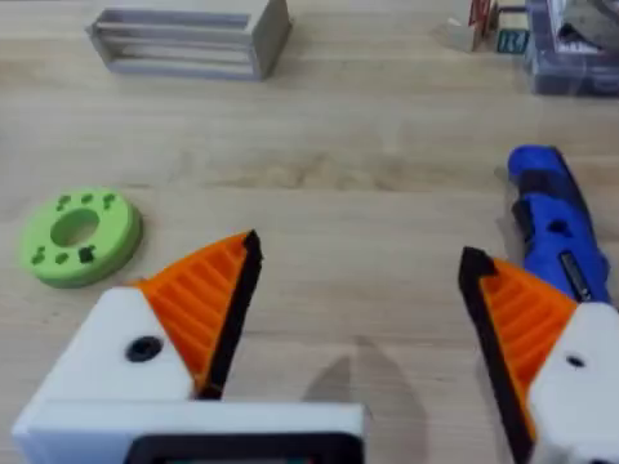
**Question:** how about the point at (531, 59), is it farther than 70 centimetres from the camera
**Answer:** nope

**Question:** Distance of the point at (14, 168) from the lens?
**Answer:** ~47.3 centimetres

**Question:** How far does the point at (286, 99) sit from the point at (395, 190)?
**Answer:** ~16.1 centimetres

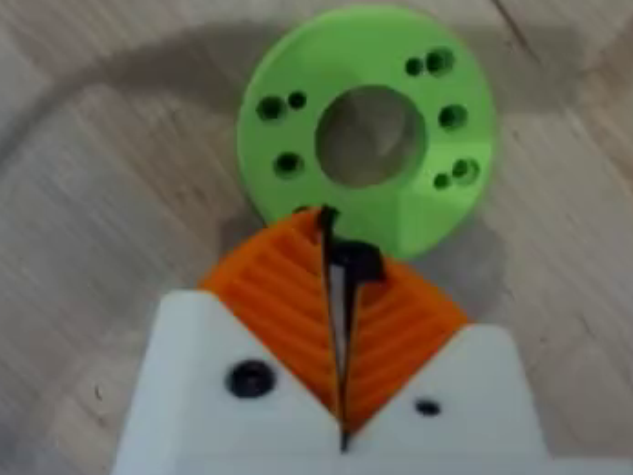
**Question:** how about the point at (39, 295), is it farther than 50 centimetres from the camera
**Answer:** nope

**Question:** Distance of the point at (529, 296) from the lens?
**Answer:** ~26.0 centimetres

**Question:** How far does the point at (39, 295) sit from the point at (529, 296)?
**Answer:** ~18.2 centimetres

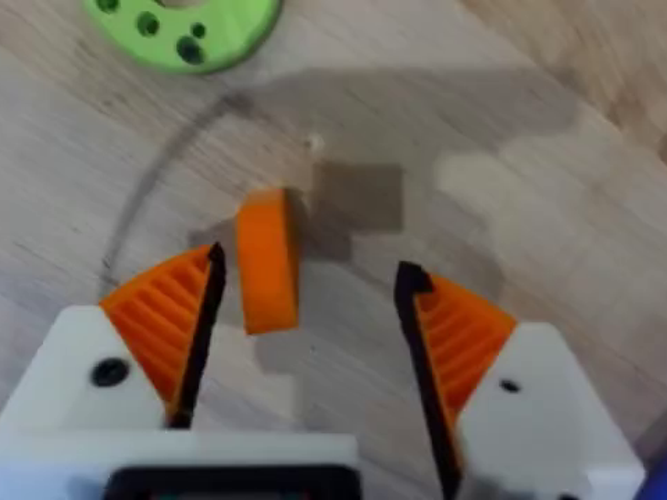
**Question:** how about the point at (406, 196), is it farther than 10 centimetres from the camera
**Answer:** yep

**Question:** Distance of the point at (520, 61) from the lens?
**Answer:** ~24.8 centimetres

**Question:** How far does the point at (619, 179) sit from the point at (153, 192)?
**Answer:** ~23.7 centimetres

